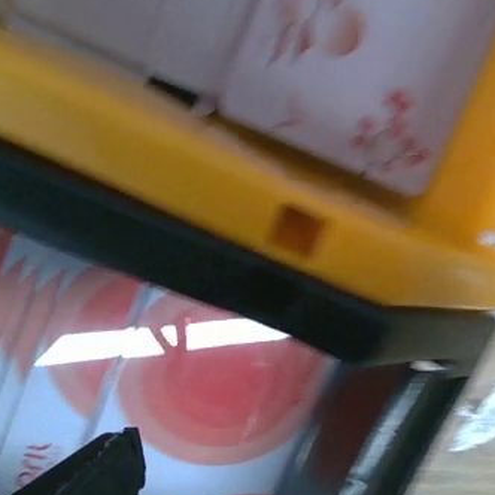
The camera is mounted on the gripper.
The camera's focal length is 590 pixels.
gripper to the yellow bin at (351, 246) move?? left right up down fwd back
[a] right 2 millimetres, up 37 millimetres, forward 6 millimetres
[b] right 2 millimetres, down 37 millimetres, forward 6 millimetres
a
